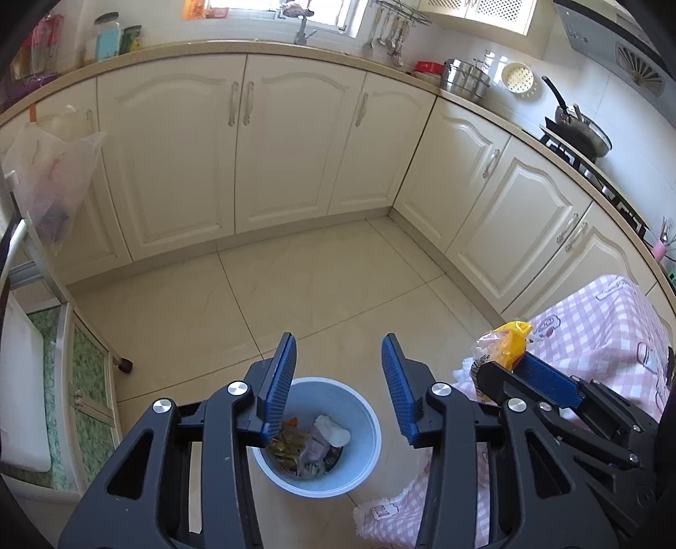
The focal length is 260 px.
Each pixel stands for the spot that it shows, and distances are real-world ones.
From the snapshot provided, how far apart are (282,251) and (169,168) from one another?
22.64 inches

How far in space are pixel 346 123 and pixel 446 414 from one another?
0.981 metres

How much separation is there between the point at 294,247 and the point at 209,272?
37.3cm

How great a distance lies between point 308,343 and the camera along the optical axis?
2.716 ft

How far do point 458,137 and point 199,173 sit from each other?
40.56 inches

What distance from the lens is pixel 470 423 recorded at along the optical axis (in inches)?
2.37

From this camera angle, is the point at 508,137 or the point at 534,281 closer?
the point at 508,137

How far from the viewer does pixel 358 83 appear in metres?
0.727

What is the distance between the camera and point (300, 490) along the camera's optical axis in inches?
13.07

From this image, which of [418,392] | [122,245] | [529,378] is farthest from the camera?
[122,245]

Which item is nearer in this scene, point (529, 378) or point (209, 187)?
point (529, 378)

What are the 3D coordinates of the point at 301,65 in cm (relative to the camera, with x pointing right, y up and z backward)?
(-10.8, 62.4, -58.8)

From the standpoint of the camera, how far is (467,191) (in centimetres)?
100.1

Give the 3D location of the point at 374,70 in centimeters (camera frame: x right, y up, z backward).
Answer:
(12.8, 72.0, -70.6)

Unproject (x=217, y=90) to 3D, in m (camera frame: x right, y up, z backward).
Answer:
(-0.330, 0.506, -0.527)

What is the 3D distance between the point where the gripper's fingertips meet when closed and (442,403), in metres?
0.069

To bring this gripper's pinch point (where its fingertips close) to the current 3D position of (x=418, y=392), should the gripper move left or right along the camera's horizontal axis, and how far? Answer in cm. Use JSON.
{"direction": "right", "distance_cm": 2.8}

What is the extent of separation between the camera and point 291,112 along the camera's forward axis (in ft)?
2.327

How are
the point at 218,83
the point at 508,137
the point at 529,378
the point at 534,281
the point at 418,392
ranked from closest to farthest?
the point at 418,392 < the point at 529,378 < the point at 218,83 < the point at 508,137 < the point at 534,281

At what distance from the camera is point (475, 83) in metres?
1.003

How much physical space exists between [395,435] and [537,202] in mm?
957

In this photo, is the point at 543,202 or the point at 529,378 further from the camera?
the point at 543,202

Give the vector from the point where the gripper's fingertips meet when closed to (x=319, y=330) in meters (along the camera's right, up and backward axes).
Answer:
(-0.063, -0.154, -0.741)

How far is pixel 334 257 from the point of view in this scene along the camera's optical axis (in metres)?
1.125

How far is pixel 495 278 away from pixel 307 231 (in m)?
0.886

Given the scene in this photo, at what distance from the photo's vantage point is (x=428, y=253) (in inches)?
51.23

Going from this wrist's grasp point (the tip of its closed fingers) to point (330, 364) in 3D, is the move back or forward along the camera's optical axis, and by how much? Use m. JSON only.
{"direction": "forward", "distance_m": 0.667}
